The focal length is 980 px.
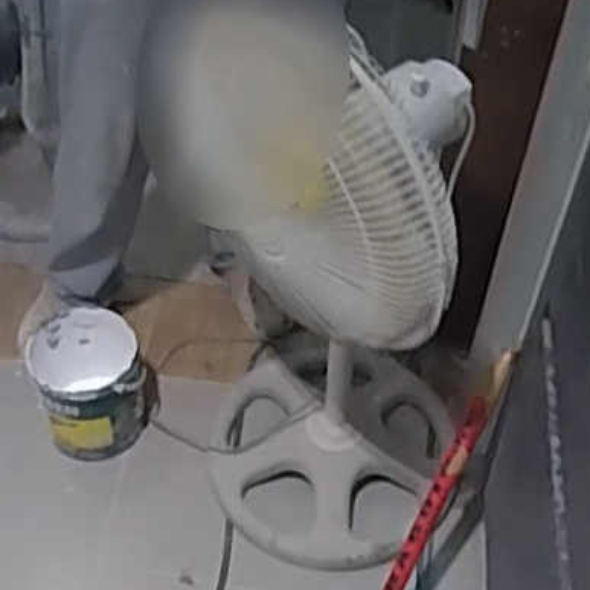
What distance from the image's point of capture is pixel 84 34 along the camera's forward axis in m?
1.25

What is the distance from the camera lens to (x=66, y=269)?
5.439 feet

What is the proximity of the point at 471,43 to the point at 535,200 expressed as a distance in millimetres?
264

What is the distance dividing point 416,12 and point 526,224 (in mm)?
1526

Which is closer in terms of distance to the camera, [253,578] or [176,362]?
[253,578]

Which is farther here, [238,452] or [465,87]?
[238,452]

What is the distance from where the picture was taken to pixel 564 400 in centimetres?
106.6

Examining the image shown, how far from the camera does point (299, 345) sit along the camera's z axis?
70.00 inches

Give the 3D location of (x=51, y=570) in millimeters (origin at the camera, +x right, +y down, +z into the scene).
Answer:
(-377, 427, 1503)

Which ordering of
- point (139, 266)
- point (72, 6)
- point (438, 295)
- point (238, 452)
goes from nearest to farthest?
1. point (438, 295)
2. point (72, 6)
3. point (238, 452)
4. point (139, 266)

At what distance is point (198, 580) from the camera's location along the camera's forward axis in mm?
1491

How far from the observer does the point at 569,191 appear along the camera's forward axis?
1138 millimetres

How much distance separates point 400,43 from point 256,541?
5.449 feet

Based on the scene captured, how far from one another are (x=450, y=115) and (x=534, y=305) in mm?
316

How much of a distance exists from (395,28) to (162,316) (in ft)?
4.18

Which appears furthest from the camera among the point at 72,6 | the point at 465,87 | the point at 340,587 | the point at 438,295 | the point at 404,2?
the point at 404,2

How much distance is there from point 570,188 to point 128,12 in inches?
23.01

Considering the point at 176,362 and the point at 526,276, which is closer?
the point at 526,276

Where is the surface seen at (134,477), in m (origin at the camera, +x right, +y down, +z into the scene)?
(-0.265, 0.303, 1.613)

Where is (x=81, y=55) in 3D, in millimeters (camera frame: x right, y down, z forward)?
(-273, -306, 1274)

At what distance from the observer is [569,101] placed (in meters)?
1.12

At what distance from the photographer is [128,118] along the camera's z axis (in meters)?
1.33

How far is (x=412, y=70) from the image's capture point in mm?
1110
